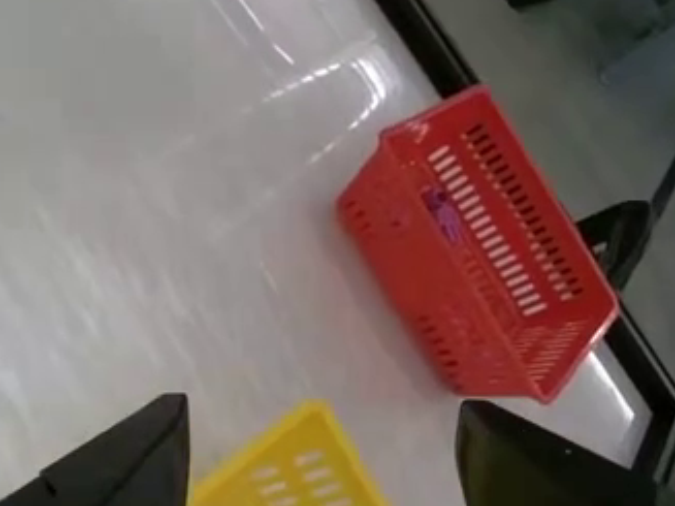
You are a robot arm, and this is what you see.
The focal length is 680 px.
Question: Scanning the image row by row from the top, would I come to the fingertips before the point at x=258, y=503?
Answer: Yep.

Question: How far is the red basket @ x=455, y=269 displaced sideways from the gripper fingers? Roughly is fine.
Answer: I'd say 80 millimeters to the right.

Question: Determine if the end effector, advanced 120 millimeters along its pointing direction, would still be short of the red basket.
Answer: Yep.

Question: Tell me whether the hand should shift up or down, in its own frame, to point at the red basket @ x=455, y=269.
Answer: It's down.

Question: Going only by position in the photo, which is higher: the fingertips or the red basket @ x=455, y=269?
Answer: The red basket @ x=455, y=269 is higher in the photo.

